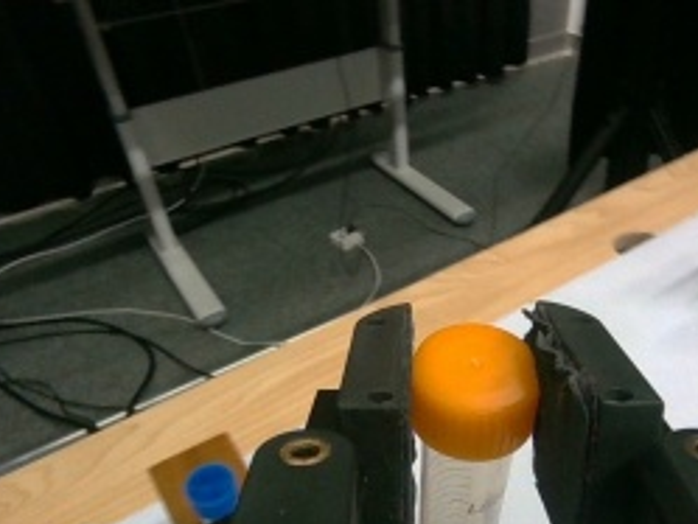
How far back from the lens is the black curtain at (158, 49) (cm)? 169
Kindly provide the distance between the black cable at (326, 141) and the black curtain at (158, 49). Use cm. 64
